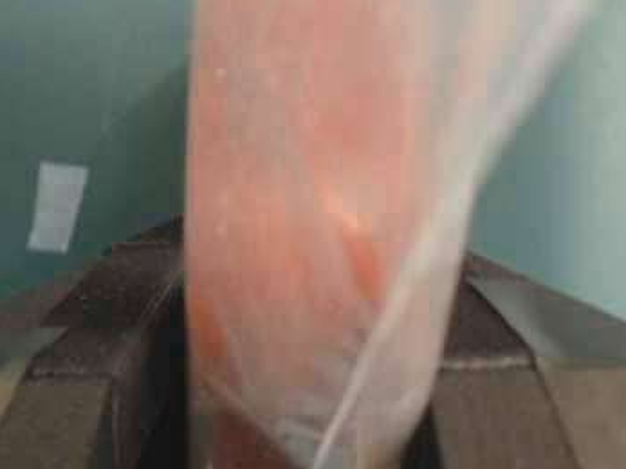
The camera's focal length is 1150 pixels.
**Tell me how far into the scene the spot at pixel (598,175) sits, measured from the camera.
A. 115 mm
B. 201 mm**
B

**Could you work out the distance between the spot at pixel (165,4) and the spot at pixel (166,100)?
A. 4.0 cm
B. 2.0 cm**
B

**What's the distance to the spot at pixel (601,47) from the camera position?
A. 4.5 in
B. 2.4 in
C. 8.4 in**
C

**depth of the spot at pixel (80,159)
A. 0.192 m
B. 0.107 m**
A

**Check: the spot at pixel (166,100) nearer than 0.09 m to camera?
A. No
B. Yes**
A

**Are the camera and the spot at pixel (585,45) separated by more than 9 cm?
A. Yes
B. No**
A

